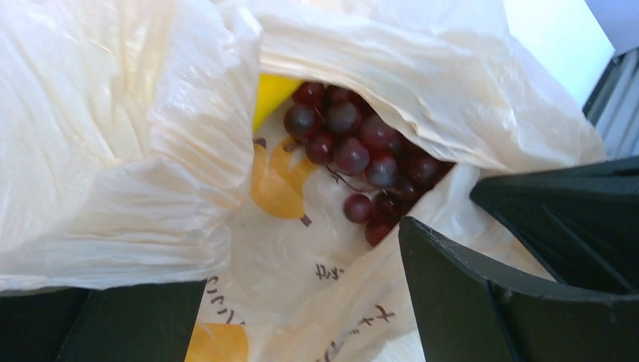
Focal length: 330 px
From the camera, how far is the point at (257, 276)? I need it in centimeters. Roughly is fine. 20 centimeters.
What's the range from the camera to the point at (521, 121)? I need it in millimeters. 161 millimeters.
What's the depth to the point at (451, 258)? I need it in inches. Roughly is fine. 4 inches.
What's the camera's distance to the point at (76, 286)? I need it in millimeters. 67 millimeters.
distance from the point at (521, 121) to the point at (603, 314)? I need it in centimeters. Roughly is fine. 14 centimeters.
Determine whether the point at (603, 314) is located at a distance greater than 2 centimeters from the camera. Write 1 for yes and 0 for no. 1
